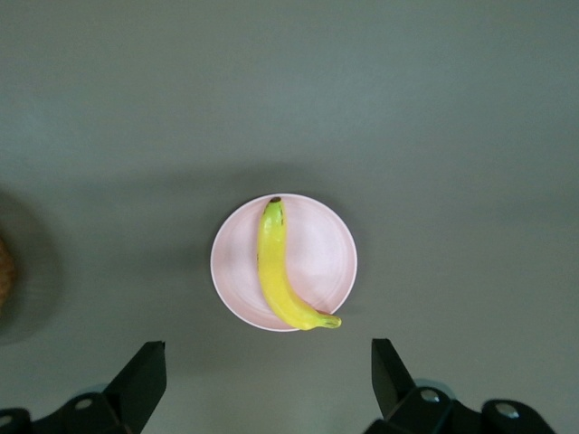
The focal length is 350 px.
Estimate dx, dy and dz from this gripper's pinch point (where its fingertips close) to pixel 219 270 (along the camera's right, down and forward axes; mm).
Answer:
(-89, 12, 317)

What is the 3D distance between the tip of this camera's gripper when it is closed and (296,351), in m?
0.40

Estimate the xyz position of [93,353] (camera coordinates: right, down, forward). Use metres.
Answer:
(-0.299, 0.205, 0.524)

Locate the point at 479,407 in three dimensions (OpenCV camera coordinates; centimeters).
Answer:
(30.7, 30.8, 56.5)

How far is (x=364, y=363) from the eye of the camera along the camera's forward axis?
540 millimetres

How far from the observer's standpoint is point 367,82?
44.3 centimetres

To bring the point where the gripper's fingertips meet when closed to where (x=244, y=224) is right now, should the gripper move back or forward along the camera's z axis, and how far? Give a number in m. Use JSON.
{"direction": "forward", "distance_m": 0.308}

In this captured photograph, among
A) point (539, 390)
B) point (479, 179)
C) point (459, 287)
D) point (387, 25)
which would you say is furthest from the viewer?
point (539, 390)

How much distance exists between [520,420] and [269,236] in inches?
14.33

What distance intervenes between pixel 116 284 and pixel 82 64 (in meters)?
0.29

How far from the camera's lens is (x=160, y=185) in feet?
1.53

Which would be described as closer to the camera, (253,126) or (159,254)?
(253,126)

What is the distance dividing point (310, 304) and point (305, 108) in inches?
10.66

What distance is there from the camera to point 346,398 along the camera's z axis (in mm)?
554

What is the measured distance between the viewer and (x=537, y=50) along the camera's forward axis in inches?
17.27

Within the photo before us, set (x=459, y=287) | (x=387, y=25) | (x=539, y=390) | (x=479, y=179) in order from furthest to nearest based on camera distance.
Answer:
(x=539, y=390), (x=459, y=287), (x=479, y=179), (x=387, y=25)

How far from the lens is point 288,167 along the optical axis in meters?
0.47

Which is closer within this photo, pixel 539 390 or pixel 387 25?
pixel 387 25

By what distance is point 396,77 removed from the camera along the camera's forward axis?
0.44m

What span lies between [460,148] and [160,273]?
44.8 cm

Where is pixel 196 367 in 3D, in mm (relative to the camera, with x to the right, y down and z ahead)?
(-146, 229, 534)

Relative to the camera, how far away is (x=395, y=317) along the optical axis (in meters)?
0.52

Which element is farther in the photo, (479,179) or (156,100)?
(479,179)

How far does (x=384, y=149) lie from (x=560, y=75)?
242 millimetres

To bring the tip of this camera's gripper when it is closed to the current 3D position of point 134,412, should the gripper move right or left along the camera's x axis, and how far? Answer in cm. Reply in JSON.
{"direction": "left", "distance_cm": 4.4}

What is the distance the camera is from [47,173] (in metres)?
0.46

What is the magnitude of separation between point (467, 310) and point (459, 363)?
0.302 feet
